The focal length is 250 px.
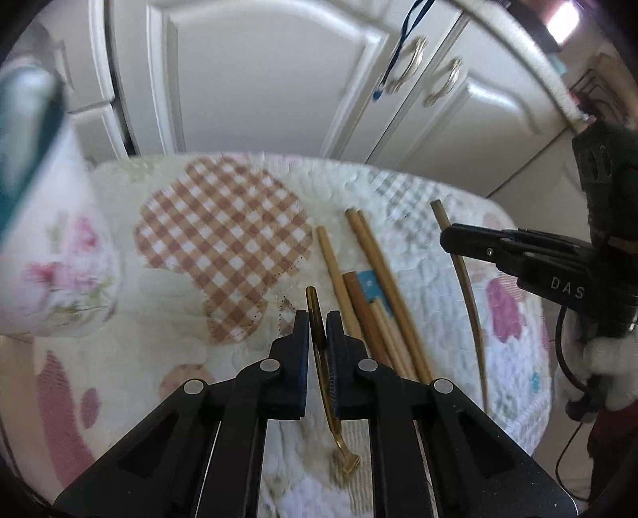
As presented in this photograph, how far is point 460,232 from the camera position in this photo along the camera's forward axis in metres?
0.140

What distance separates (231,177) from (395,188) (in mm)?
156

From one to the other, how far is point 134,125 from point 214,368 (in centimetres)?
38.9

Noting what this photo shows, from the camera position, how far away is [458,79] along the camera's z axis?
0.844 feet

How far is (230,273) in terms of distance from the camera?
0.156m

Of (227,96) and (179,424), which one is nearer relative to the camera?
(179,424)

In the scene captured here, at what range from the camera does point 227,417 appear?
0.056 meters

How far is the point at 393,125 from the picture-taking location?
365 mm

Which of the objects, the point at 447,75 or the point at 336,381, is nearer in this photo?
the point at 336,381

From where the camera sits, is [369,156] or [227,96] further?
[369,156]

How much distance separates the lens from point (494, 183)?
538 millimetres

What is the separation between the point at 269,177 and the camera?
0.192m

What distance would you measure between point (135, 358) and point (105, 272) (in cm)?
5.7

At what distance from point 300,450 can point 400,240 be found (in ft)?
0.598

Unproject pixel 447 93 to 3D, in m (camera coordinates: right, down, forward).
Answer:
(0.213, -0.270, 0.285)

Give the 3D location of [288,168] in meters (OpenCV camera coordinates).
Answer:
(-0.023, -0.080, 0.202)

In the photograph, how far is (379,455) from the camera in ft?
0.147

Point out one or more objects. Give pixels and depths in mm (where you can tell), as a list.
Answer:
- blue cord (399, 48)
- floral white container (52, 247)
- small blue card (373, 289): 180 mm
- quilted mat (223, 223): 167 mm
- thin gold utensil (325, 367)
